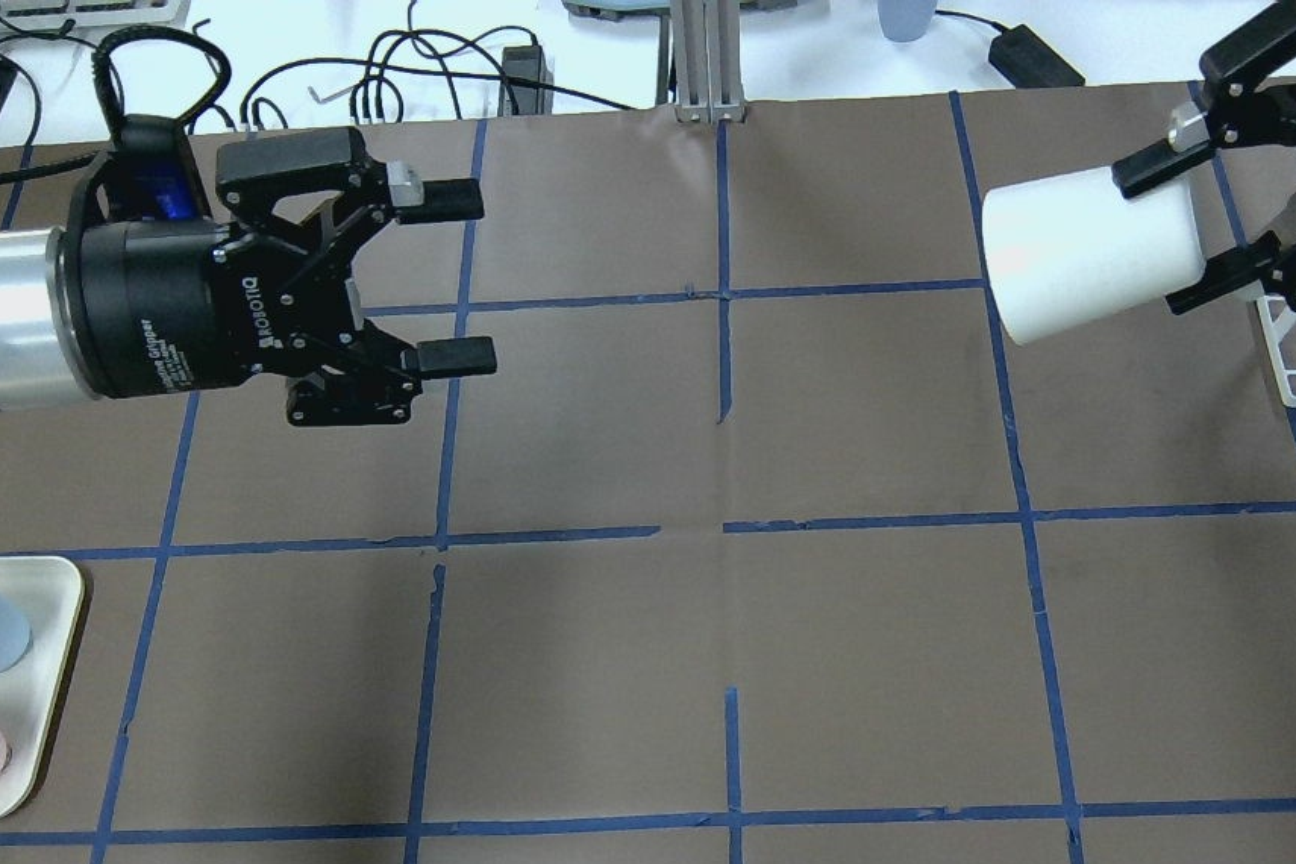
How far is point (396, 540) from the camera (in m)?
0.897
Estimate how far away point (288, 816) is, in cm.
80.3
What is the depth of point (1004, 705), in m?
0.809
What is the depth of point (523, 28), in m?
1.239
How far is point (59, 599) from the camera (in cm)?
89.1
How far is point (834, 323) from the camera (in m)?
0.960
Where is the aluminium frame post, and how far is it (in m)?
(708, 34), 0.971 m
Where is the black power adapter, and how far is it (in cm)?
(1017, 52), 116.3 cm
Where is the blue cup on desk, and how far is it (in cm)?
(901, 20), 117.9 cm
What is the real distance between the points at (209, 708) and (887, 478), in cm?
58.3
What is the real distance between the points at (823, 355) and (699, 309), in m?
0.125
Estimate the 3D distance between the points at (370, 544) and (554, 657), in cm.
19.5
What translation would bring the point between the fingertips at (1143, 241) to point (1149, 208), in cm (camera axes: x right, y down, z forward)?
-0.8, -0.7, -2.5
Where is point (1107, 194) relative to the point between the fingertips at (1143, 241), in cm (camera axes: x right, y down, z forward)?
-2.2, -1.6, -1.6
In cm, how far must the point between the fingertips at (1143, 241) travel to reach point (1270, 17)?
9.6
